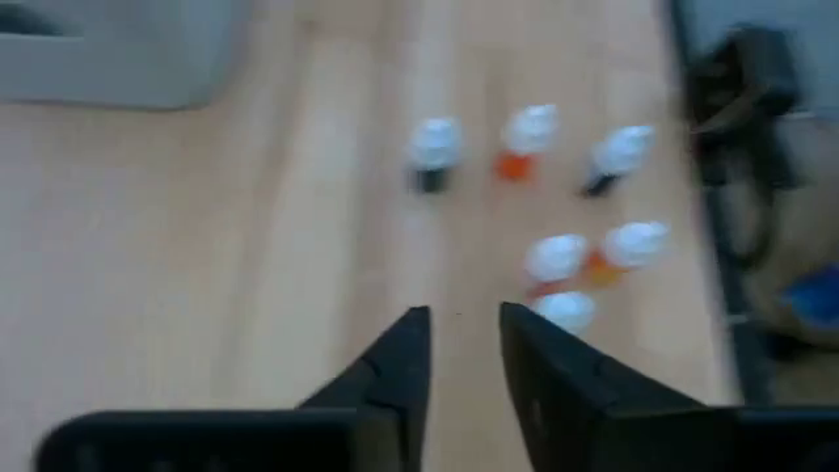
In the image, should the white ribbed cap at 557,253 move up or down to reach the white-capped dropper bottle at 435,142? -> Up.
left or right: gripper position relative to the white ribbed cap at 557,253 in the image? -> Left.
